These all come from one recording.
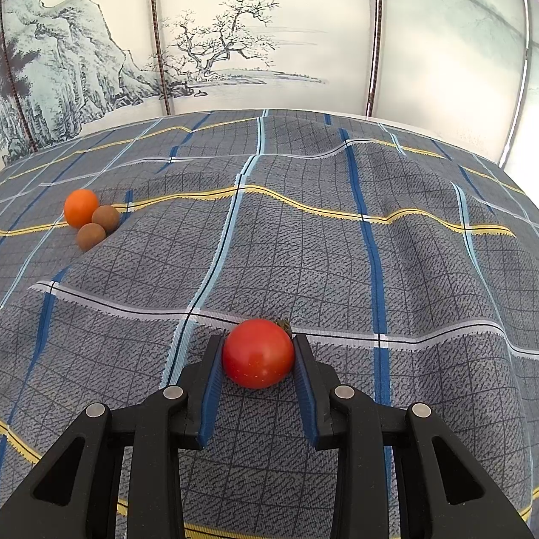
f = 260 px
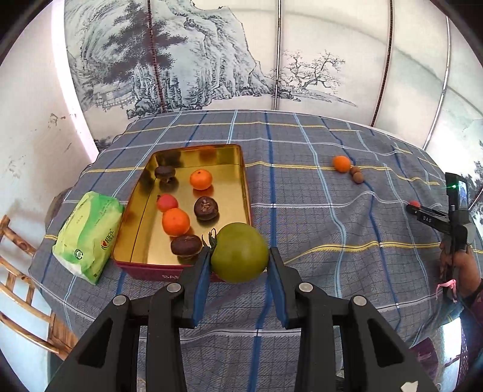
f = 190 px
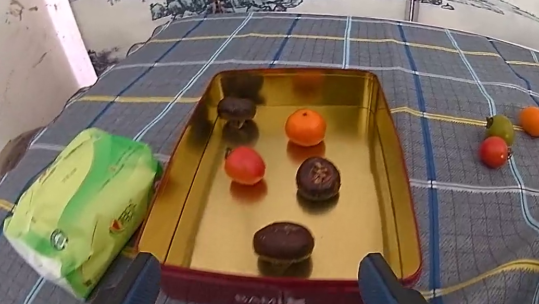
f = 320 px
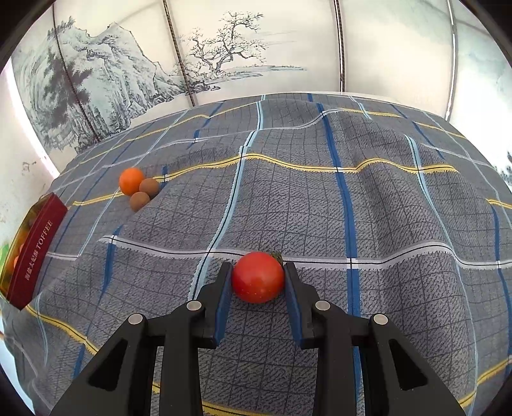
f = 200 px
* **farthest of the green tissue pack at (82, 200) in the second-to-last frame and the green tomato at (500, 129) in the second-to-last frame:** The green tomato
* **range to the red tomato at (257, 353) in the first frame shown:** 4.0 inches
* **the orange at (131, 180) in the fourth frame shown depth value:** 8.0 inches
